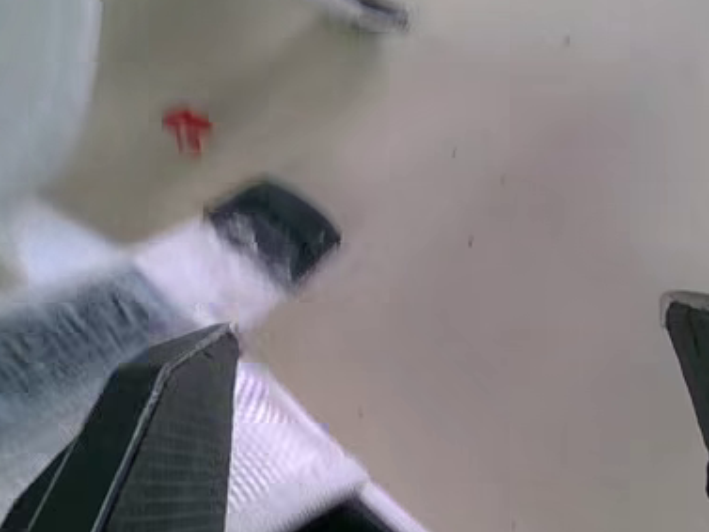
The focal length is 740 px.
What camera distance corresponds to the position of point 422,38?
16.6 cm

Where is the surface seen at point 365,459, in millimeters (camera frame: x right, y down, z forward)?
(2, 35, 130)

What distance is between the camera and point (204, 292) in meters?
0.14

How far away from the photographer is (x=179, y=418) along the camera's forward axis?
7.9 centimetres

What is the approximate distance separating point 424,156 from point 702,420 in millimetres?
81

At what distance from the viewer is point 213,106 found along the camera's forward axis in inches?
6.27

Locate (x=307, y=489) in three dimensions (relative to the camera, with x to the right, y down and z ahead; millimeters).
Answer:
(-8, 38, 123)

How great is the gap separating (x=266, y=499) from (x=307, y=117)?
80mm

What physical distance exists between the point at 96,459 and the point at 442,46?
0.416 feet

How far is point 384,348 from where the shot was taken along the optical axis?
136 millimetres

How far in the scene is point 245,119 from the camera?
158 mm

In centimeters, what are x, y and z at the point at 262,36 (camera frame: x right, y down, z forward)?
(-2.1, -5.2, 16.6)

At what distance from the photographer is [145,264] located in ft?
0.44

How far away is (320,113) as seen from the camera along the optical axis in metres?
0.16

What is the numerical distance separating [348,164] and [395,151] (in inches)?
0.41

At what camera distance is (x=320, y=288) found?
0.14m

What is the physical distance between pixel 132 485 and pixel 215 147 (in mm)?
99
